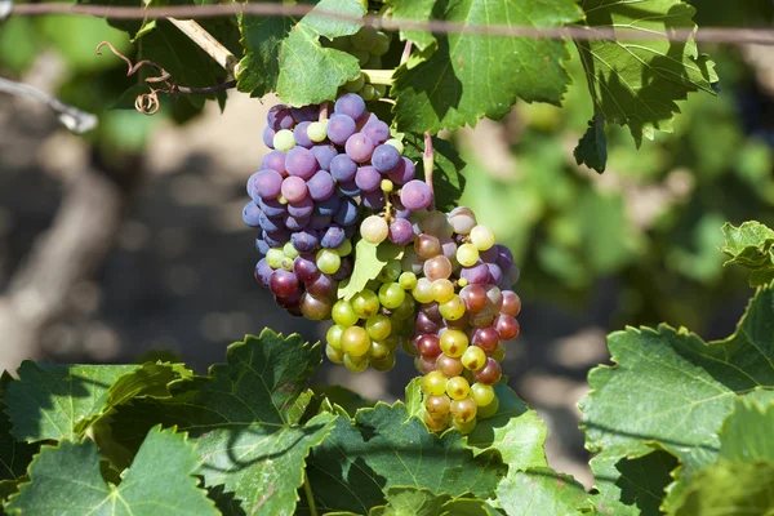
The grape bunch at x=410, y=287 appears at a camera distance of 81 centimeters.
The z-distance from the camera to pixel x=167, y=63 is 95 centimeters.
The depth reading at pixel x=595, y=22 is 85 centimeters.
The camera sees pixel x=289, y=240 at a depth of 83 centimeters.
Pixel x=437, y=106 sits 80 centimeters from the camera.
